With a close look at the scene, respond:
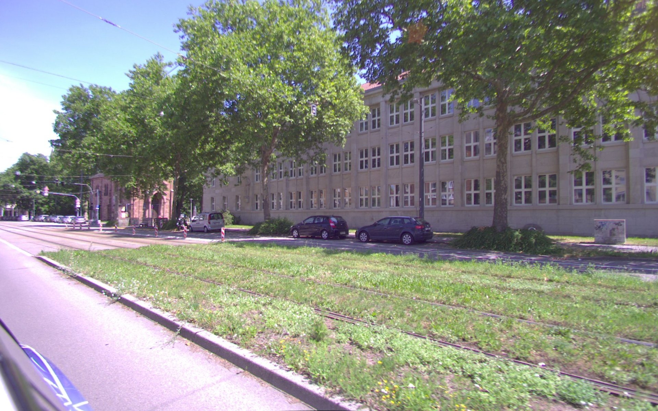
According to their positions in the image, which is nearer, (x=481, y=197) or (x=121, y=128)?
(x=481, y=197)

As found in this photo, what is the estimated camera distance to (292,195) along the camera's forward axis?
38677mm

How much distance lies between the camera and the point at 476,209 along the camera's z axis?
2456 cm

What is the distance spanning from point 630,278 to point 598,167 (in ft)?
58.1

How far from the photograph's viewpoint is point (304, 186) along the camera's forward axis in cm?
3674

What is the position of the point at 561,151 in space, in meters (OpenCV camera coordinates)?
(14.71, -3.18, 21.19)

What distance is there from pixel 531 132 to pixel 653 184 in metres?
7.23

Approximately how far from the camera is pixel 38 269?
320 inches

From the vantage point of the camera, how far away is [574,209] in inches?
813

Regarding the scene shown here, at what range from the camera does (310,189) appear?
3689 centimetres

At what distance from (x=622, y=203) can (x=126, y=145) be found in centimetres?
3696

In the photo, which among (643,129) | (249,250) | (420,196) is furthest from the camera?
(420,196)

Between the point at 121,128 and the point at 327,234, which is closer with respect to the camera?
the point at 327,234

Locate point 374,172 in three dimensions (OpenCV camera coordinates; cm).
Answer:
(458, -286, 3104)

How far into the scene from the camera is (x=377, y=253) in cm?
1033

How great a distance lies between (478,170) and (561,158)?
5.08m

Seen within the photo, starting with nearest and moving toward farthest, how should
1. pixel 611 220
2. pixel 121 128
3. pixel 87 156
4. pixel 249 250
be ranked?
pixel 249 250
pixel 611 220
pixel 121 128
pixel 87 156

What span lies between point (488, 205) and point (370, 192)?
10.4m

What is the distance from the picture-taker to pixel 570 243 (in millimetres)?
13455

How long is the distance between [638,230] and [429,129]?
1436cm

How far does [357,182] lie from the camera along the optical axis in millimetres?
32251

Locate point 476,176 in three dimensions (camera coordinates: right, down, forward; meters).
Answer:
(11.19, -2.01, 25.10)

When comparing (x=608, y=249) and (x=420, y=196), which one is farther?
(x=420, y=196)
